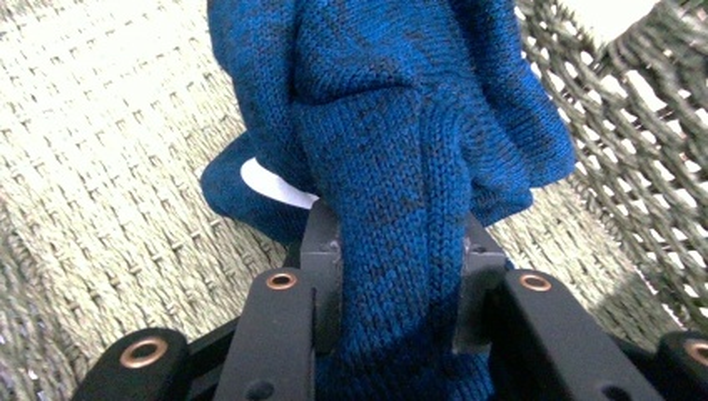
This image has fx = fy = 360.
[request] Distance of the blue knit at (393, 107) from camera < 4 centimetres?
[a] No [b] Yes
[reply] a
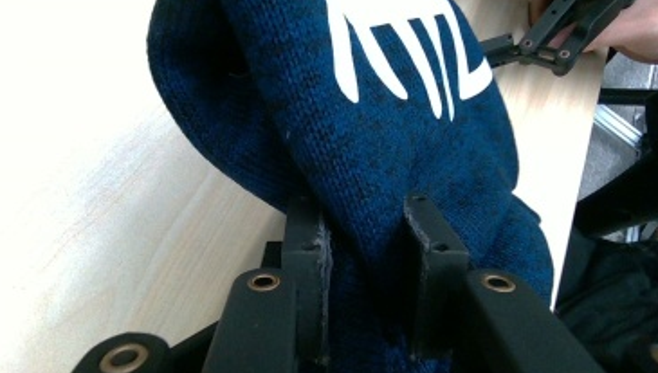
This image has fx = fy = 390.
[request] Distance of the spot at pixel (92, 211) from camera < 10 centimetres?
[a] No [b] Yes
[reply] a
